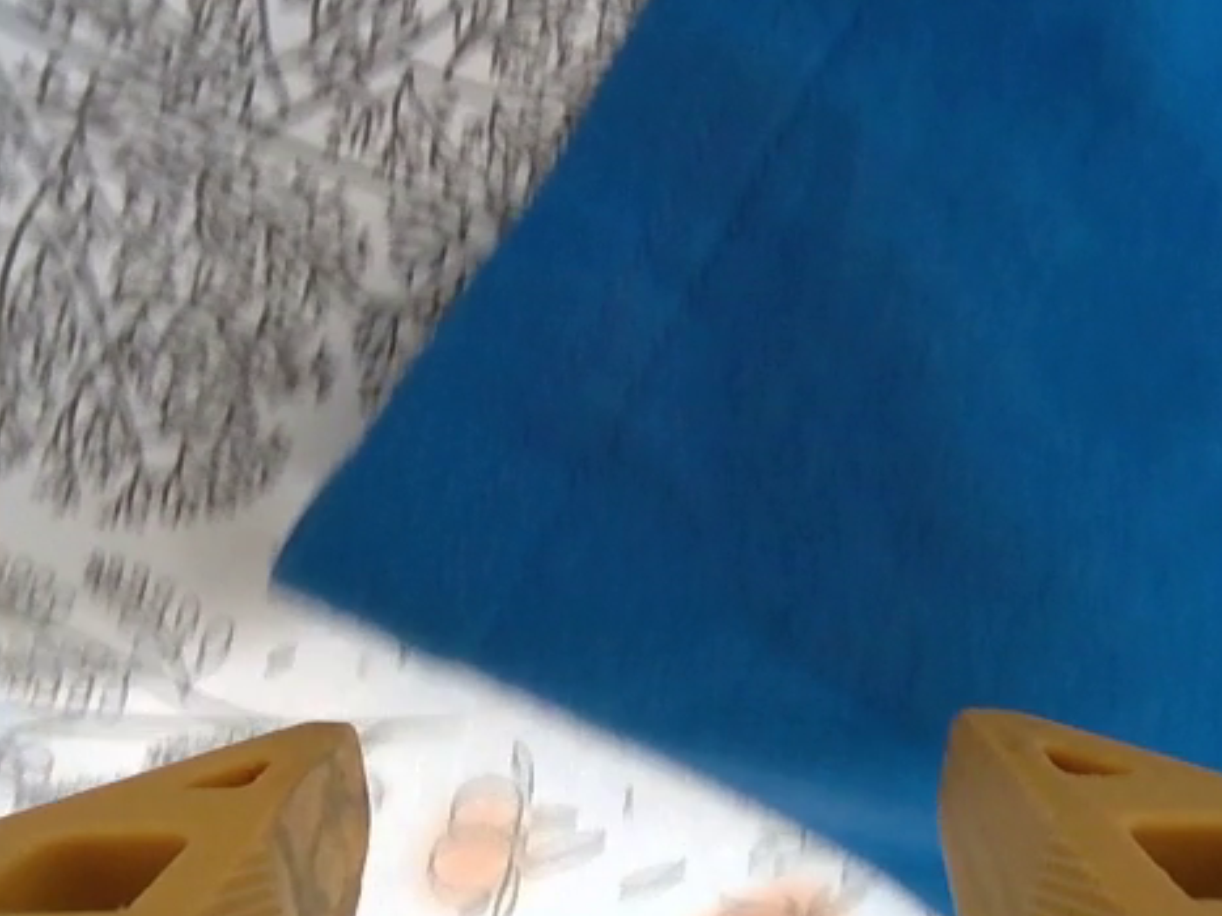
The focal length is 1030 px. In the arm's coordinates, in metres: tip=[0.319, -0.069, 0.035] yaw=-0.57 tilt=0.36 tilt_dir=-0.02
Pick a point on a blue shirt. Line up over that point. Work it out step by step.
Blue shirt: at (985, 281)
Going straight down, the gripper lands at: (582, 636)
Offset right in the picture ~ 0.048 m
Offset up in the picture ~ 0.038 m
Picture right, in the arm's axes = (cos(yaw), sin(yaw)) = (cos(-0.57), sin(-0.57)) = (0.842, -0.540)
Picture up, in the arm's axes = (-sin(yaw), cos(yaw)) = (0.540, 0.842)
Move = offset right * picture right + offset up * picture up = 0.048 * (0.842, -0.540) + 0.038 * (0.540, 0.842) = (0.061, 0.006) m
Goal = tip + move = (0.319, -0.069) + (0.061, 0.006) = (0.380, -0.063) m
Length of the move = sqrt(0.061**2 + 0.006**2) = 0.061 m
Lined up to begin with (within 0.02 m)? 0.061 >= 0.02, so no
